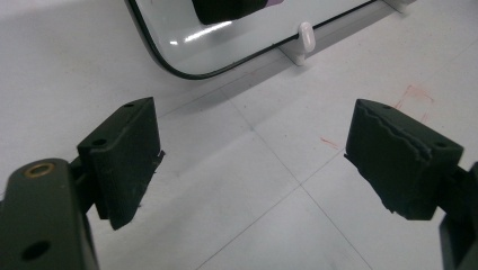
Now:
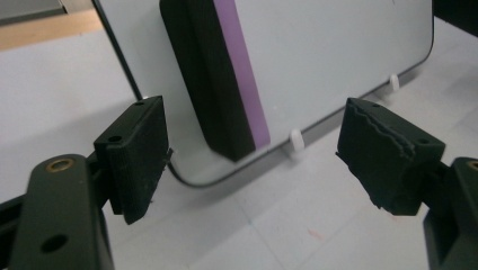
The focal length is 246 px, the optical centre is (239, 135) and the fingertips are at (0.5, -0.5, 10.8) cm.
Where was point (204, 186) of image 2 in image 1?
[197, 78]
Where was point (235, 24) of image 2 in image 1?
out of view
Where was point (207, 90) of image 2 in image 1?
out of view
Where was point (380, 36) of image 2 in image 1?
out of view
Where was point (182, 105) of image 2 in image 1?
out of view
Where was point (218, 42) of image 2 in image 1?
out of view
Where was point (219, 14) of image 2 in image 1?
out of view
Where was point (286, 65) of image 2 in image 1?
out of view
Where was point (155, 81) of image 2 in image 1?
out of view
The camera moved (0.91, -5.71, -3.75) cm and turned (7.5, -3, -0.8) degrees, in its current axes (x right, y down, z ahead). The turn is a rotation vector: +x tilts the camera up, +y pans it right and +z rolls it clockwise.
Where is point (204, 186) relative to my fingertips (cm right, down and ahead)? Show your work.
In image 1: (197, 78)
Lens distortion: small
Corrected for the turn = (197, 78) rotated by (-7.5, 3, 0.8) degrees = (211, 111)
Disparity in y = 111 - 186 = -75 px
Pixels from centre = 111 - 135 = -24 px
Depth = (focal length · move down - pixels from centre · move ahead) / disparity = (246 · (-5.71) - (-24) · (-3.75)) / (-75) = (-1404.66 - 90) / (-75) = -1494.66 / (-75) = 19.9 cm
Right of the camera = (x - centre x) · depth / focal length = (204 - 239) · 19.9 / 246 = -2.8 cm
Down from the camera = (y - centre y) · depth / focal length = (186 - 135) · 19.9 / 246 = 4.1 cm
From the fingertips = (right, down, depth) - fingertips = (-2.8, 4.1, 19.9) - (0.5, -0.5, 10.8) = (-3.3, 4.6, 9.1) cm
Would the fingertips close on that exact spot? no
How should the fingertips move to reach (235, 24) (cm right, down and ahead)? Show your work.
In image 1: out of view, so can't triangulate
Depth by eye ≈ 14.1 cm
Right of the camera = (x - centre x) · depth / focal length = (235 - 239) · 14.1 / 246 = -0.2 cm
Down from the camera = (y - centre y) · depth / focal length = (24 - 135) · 14.1 / 246 = -6.4 cm
From the fingertips = (right, down, depth) - fingertips = (-0.2, -6.4, 14.1) - (0.5, -0.5, 10.8) = (-0.7, -5.9, 3.3) cm
Would the fingertips close on that exact spot? no
